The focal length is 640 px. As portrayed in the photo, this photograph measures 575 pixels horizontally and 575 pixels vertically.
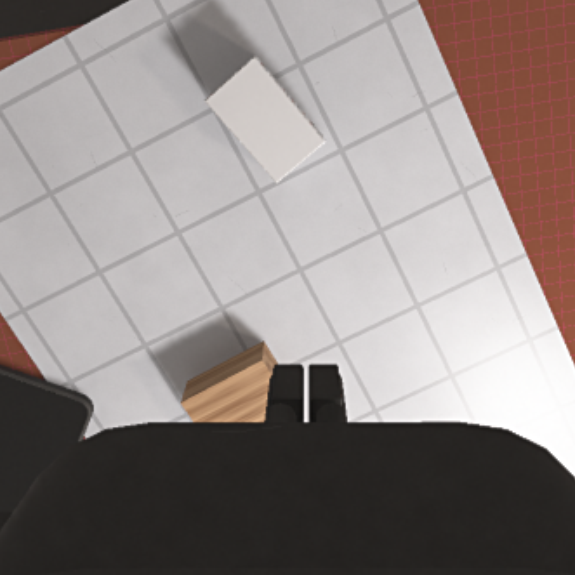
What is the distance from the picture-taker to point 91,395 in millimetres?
430

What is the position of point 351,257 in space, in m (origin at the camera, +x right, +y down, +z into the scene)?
(0.040, -0.019, 0.398)

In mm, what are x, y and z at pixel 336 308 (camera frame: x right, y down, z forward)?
(31, 13, 410)

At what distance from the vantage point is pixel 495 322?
0.413 meters

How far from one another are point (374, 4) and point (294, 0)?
0.149 feet

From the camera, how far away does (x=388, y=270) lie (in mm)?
401

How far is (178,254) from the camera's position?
397mm

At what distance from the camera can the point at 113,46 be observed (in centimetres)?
35.5

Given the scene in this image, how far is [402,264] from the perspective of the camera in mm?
400

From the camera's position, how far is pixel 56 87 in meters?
0.363

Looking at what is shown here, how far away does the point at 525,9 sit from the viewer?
0.348 meters

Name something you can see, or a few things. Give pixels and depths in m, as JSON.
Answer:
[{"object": "phone", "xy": [9, 440], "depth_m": 0.432}, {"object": "block", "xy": [264, 118], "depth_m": 0.337}]
